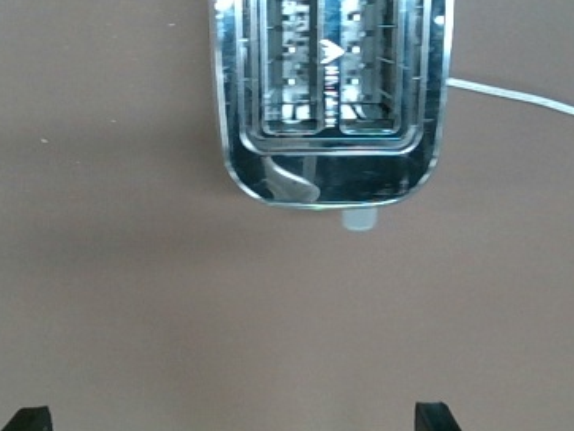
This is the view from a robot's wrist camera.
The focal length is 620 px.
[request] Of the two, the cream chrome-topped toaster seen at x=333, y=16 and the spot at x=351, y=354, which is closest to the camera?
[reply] the cream chrome-topped toaster seen at x=333, y=16
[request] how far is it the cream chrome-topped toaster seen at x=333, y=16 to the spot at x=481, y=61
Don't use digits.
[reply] twenty-four centimetres
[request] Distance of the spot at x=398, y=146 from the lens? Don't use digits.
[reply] forty-one centimetres
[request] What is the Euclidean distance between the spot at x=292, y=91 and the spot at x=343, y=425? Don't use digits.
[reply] forty-two centimetres
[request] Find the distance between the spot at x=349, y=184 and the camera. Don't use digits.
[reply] forty-two centimetres
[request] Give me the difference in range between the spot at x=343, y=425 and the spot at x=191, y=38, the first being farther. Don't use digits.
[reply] twelve centimetres
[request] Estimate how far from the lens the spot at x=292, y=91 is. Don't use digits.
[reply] forty-one centimetres
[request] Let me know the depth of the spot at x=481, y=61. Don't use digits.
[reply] fifty-seven centimetres
